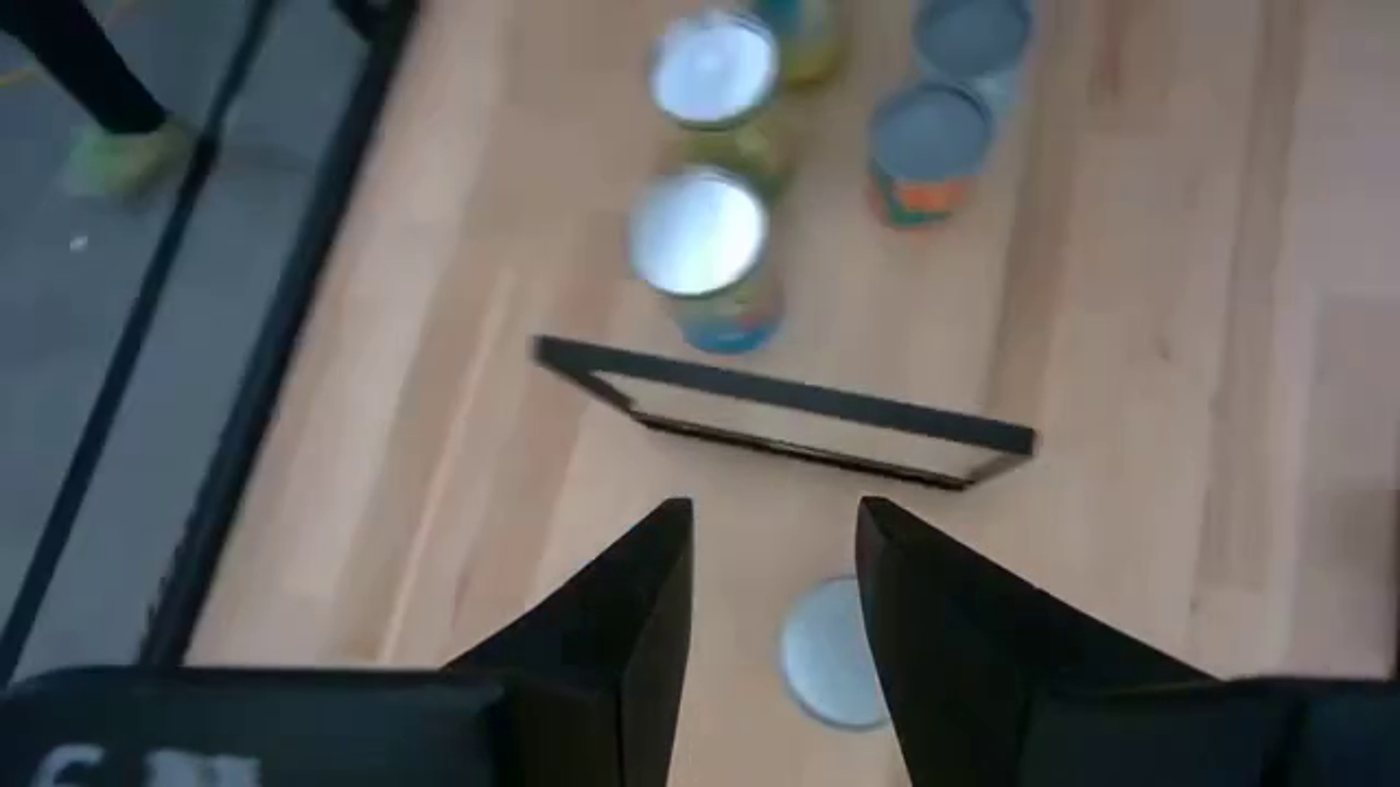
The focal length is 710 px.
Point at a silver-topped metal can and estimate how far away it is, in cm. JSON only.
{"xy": [716, 47], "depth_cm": 34.9}
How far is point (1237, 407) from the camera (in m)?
0.401
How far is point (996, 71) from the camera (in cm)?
37.2
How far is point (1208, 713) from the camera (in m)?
0.041
